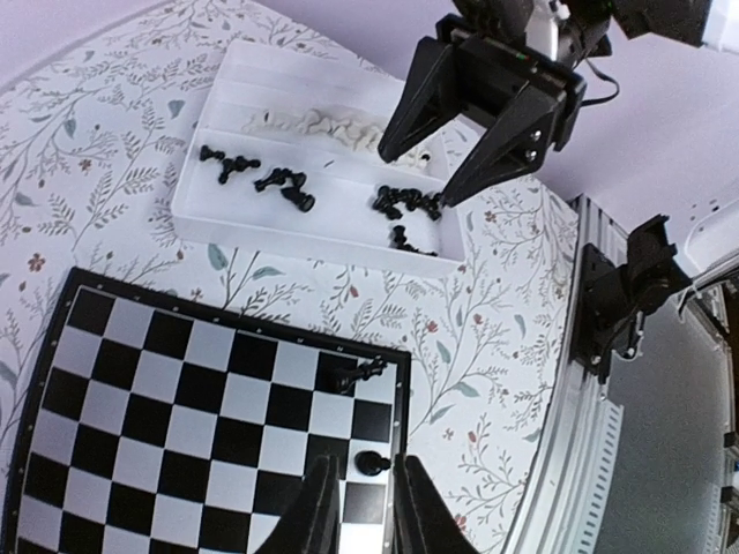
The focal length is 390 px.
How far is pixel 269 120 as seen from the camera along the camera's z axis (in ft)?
1.262

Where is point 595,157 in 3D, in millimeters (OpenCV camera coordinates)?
(363, -181, 535)

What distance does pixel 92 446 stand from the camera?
0.652ft

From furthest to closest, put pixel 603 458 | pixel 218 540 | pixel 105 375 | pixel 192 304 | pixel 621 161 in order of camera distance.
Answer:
pixel 621 161
pixel 603 458
pixel 192 304
pixel 105 375
pixel 218 540

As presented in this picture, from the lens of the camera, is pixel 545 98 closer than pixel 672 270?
Yes

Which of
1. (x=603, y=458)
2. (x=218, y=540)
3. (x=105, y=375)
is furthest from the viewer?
(x=603, y=458)

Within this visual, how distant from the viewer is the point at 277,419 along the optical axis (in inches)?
10.08

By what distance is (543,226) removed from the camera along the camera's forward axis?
1.620 feet

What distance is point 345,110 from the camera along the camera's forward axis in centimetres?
41.1

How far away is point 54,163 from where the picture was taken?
28.5cm

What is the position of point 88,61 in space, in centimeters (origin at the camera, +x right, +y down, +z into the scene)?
(-33.6, -25.4, 34.7)

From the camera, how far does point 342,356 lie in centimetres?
29.6

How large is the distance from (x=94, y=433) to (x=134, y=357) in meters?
0.062

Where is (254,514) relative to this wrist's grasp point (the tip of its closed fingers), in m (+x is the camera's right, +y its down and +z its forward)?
(-0.074, 0.109, 0.126)

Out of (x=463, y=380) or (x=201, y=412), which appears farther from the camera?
(x=463, y=380)

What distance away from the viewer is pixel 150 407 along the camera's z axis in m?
0.227

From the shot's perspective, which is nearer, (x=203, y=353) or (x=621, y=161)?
(x=203, y=353)

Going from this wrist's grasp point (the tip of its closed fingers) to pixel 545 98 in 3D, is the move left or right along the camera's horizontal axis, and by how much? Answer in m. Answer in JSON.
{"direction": "right", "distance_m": 0.094}

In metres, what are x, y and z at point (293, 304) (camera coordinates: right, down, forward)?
(-0.059, 0.027, 0.319)

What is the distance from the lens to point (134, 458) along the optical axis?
207 millimetres

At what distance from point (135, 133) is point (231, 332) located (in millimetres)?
234

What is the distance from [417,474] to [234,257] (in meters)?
0.273

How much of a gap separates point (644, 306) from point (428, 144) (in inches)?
12.54

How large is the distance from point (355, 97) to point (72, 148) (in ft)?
1.100

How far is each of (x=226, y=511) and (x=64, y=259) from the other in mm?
232

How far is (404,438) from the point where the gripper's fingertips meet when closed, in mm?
207

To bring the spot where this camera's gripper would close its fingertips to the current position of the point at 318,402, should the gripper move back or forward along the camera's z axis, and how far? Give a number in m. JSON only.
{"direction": "forward", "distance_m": 0.179}
